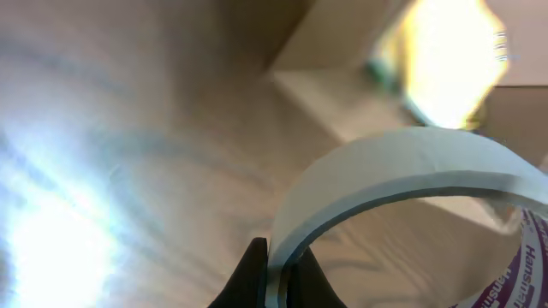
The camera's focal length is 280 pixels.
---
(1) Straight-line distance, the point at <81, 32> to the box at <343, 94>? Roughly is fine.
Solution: 18 cm
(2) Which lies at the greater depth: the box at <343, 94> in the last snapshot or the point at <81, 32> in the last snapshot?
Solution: the box at <343, 94> in the last snapshot
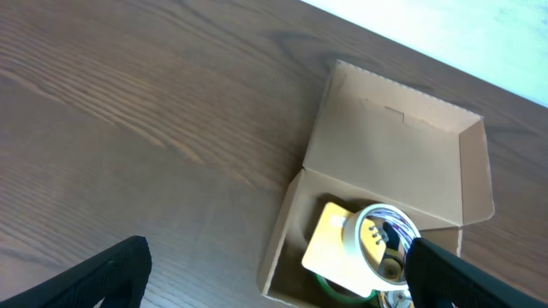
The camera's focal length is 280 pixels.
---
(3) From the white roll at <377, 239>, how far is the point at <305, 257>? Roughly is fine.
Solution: 8 cm
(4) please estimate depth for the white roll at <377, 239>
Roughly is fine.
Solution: 29 cm
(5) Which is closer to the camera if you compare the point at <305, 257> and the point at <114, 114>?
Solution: the point at <305, 257>
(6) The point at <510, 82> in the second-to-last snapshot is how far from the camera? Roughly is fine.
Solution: 33 cm
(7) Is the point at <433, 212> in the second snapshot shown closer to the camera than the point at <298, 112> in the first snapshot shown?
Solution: no
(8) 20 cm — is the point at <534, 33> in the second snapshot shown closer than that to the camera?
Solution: no
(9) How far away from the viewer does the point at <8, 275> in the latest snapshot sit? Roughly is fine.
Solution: 32 cm
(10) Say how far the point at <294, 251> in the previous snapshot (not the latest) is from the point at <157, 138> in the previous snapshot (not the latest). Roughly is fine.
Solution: 14 cm
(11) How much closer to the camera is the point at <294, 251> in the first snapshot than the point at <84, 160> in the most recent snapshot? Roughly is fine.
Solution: 29 cm
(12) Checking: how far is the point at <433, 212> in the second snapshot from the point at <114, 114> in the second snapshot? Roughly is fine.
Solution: 43 cm
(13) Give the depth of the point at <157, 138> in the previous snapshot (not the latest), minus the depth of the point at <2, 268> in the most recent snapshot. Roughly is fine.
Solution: -14 cm
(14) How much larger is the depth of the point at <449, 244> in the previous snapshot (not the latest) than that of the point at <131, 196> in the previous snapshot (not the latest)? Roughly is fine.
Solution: 17 cm
